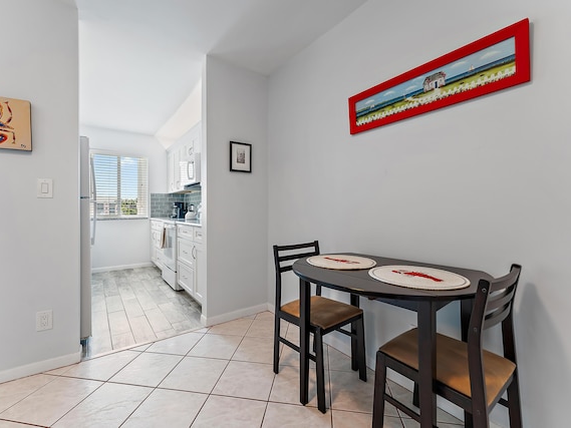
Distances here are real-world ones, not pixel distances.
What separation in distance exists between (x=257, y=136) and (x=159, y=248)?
2752 mm

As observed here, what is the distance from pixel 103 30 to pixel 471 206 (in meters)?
2.88

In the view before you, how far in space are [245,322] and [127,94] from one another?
10.1ft

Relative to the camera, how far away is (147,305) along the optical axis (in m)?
3.01

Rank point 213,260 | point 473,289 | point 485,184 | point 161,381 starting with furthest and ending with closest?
point 213,260 → point 161,381 → point 485,184 → point 473,289

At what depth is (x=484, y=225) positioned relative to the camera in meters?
1.30

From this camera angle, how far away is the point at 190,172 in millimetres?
3899

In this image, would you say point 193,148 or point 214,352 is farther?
point 193,148

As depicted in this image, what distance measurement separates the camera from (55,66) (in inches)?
69.9

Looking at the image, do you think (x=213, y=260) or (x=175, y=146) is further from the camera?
(x=175, y=146)

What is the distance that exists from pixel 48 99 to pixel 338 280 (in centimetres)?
220

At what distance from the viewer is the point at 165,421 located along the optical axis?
133 cm

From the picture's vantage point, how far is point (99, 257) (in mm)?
4557

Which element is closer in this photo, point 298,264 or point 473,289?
point 473,289

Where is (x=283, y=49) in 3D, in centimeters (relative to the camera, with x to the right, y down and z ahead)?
(-2, -149, 241)

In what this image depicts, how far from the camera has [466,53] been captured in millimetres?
1330

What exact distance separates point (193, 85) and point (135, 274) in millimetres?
3219

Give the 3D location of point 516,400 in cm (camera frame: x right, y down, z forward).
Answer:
(92, 75, 109)

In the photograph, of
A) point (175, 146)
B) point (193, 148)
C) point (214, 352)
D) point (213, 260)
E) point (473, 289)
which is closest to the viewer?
point (473, 289)

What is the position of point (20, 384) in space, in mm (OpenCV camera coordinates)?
(-1636, 1053, 1596)

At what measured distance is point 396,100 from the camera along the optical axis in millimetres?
1650

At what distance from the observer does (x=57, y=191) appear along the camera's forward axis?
5.87ft

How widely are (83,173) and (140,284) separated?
2.29 metres
